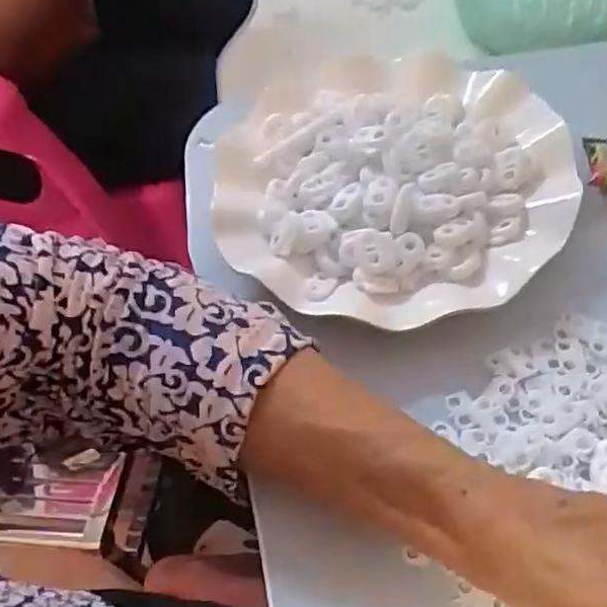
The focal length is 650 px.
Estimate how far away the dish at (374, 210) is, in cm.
34.1
